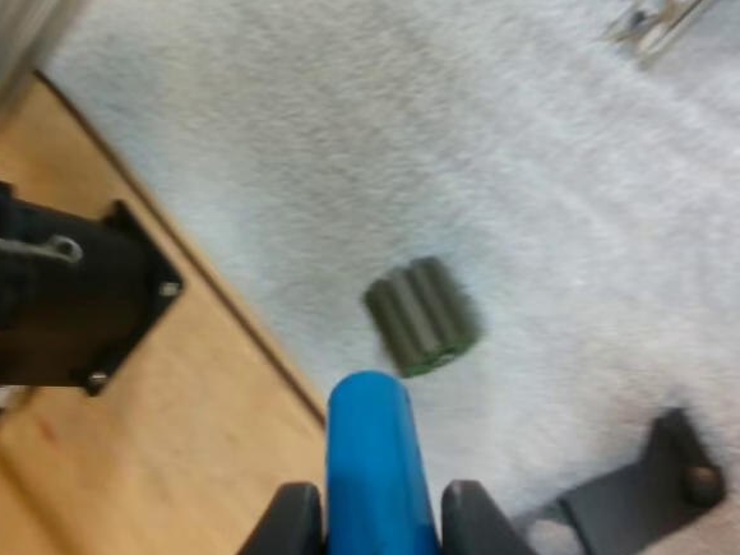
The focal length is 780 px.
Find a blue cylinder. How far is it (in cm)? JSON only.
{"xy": [377, 471], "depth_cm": 11.9}
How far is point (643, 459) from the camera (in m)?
0.303
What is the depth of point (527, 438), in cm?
33.6
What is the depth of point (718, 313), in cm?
30.6
